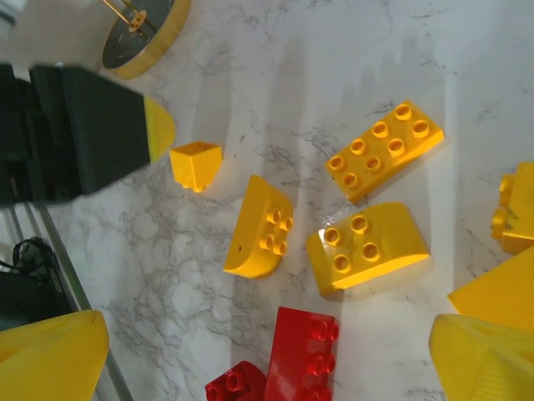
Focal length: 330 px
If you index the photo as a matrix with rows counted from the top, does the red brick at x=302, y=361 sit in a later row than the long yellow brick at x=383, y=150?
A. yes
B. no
A
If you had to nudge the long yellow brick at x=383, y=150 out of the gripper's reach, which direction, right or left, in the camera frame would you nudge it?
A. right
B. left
A
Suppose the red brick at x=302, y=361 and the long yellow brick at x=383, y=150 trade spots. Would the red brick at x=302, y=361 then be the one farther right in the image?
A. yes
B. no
A
